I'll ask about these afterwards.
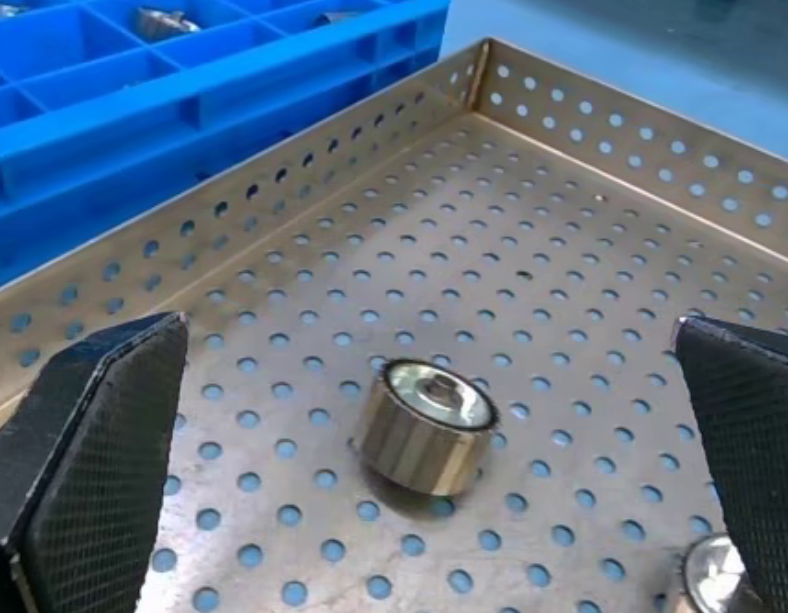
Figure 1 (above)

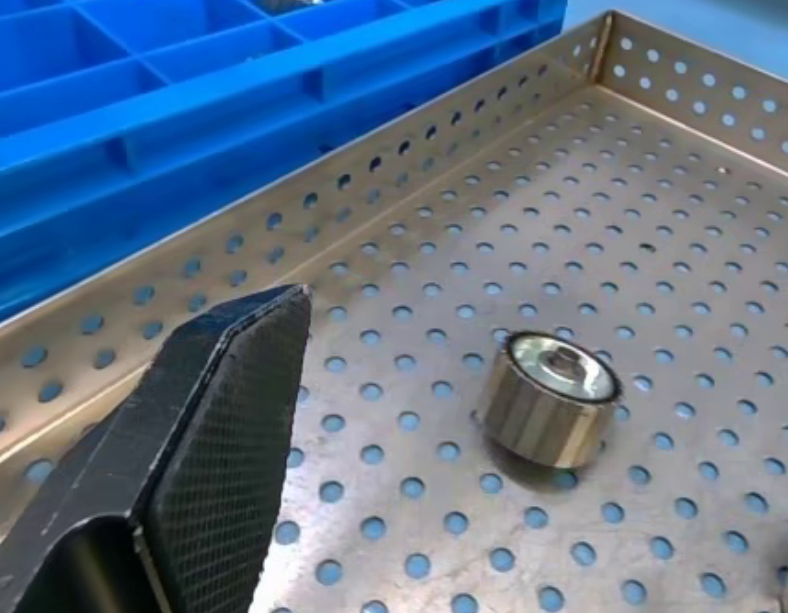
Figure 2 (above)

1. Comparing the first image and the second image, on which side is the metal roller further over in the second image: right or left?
right
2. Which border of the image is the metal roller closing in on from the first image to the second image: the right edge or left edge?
right edge
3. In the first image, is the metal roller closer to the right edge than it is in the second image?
no
